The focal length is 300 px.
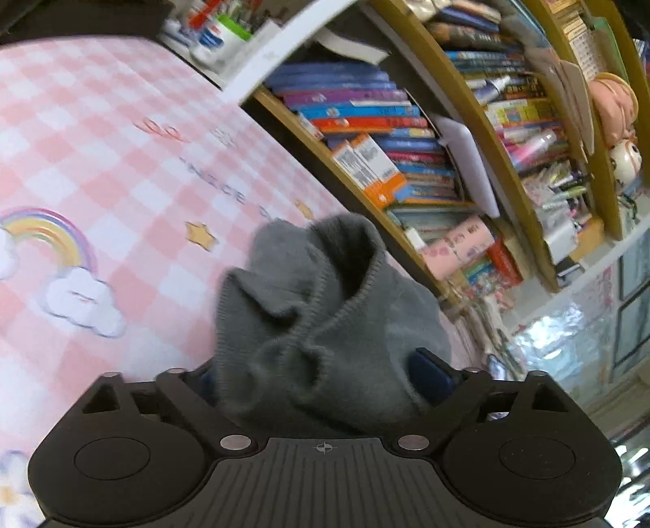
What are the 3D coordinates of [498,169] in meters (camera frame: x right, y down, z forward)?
(0.374, -0.240, 0.552)

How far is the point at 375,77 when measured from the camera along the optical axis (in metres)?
0.457

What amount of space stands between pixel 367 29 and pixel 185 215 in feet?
1.744

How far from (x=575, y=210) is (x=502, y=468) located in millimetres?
759

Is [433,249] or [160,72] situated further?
[433,249]

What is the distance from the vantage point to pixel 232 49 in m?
0.392

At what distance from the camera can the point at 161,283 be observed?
0.144 meters

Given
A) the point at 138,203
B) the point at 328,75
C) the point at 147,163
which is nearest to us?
the point at 138,203

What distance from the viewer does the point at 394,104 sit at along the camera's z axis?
1.586 ft

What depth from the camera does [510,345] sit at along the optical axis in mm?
653

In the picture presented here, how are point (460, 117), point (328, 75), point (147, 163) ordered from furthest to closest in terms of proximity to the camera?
point (460, 117)
point (328, 75)
point (147, 163)

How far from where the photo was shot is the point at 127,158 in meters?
0.166

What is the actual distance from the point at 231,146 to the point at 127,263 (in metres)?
0.227

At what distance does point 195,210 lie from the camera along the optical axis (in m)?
0.198

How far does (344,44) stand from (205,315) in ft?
1.539

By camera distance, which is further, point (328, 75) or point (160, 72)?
point (328, 75)

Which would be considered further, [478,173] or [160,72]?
[478,173]

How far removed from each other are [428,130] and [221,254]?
0.503 m

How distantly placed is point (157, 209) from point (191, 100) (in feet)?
0.726

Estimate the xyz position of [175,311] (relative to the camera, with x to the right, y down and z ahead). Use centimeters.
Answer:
(-7.7, 1.6, 14.2)

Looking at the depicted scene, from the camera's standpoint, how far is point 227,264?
19.5cm

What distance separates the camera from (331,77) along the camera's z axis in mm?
454

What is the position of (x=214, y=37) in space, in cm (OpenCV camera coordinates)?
(-18.9, -41.1, 36.6)
